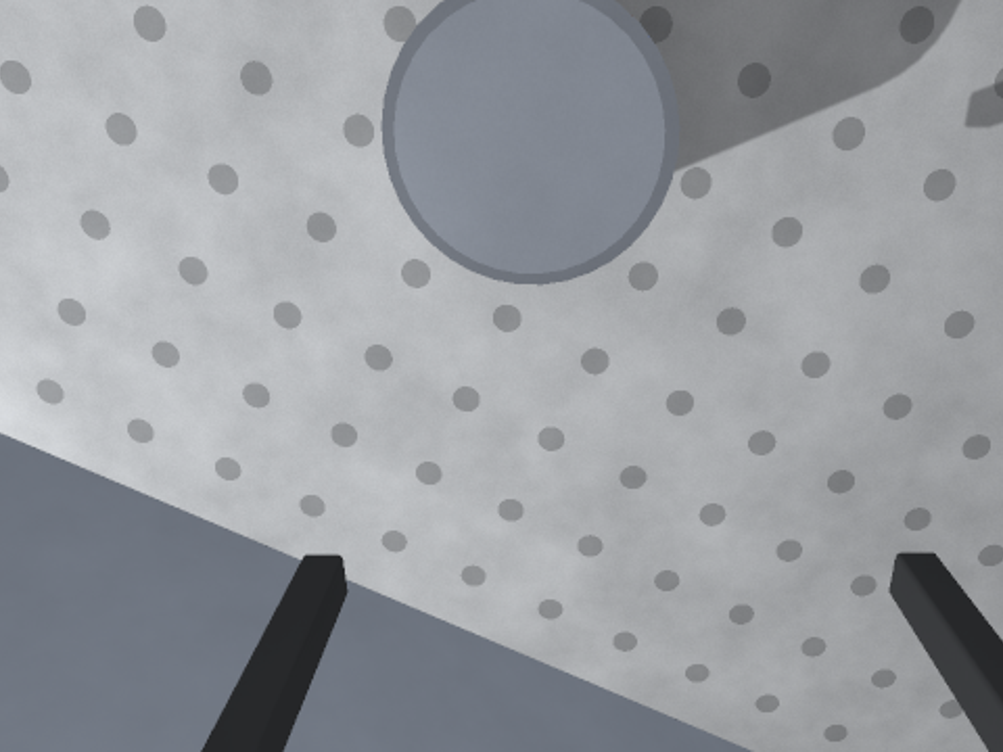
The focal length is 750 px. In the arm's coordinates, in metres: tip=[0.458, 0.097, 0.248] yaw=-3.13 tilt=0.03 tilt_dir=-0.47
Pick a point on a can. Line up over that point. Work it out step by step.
Can: at (529, 134)
Spot straight below the gripper: (597, 303)
Offset right in the picture ≈ -0.019 m
Offset up in the picture ≈ 0.074 m
Picture right, in the arm's axes = (cos(yaw), sin(yaw)) = (cos(-3.13), sin(-3.13)) = (-1.000, -0.012)
Picture up, in the arm's axes = (-sin(yaw), cos(yaw)) = (0.012, -1.000)
Move = offset right × picture right + offset up × picture up = -0.019 × (-1.000, -0.012) + 0.074 × (0.012, -1.000) = (0.020, -0.074) m
New position = tip + move = (0.458, 0.097) + (0.020, -0.074) = (0.478, 0.023) m
Distance to move = √(0.020² + (-0.074)²) = 0.077 m
Lined up before the move (within 0.02 m)? 0.077 ≥ 0.02, so no
